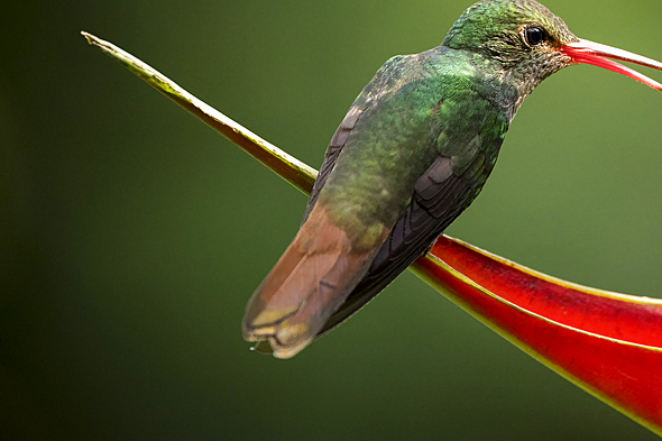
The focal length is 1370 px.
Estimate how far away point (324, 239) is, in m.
0.197
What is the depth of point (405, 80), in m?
0.236
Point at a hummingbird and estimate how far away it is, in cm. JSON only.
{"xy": [415, 163], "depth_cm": 22.3}
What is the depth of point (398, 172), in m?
0.220
